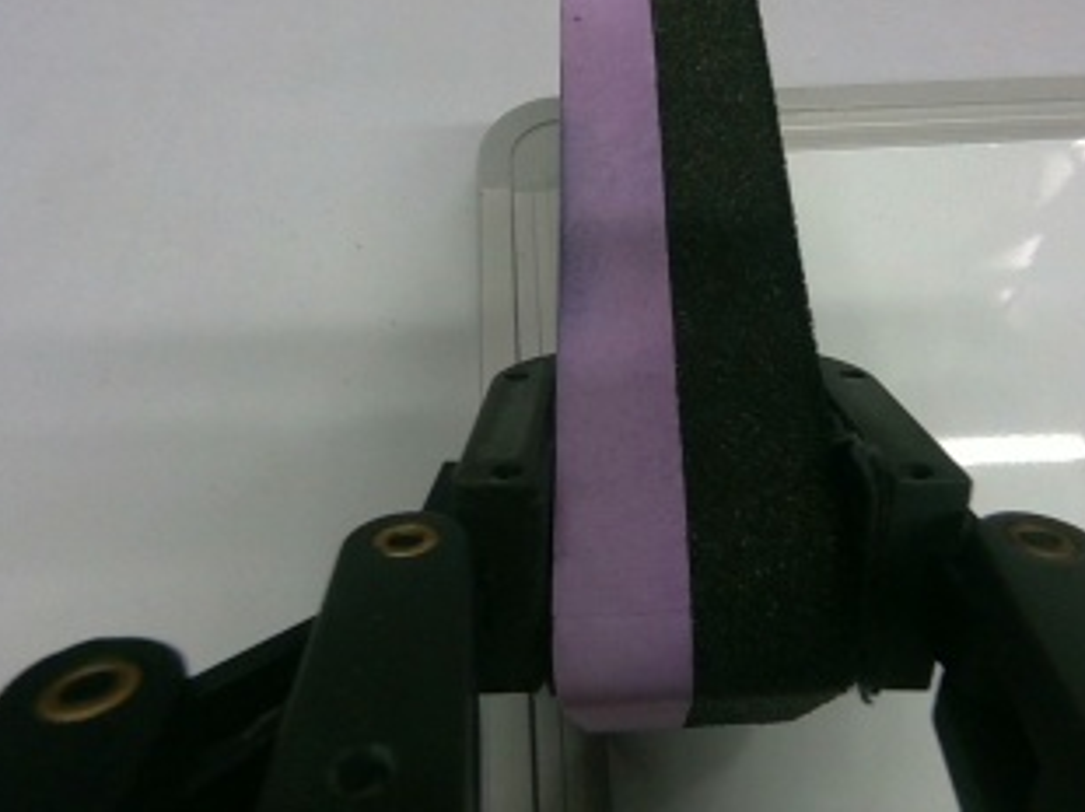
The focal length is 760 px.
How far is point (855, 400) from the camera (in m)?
0.090
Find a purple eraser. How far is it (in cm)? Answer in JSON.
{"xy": [624, 603], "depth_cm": 7.7}
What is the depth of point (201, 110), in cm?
18.0
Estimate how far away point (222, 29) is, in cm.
19.2
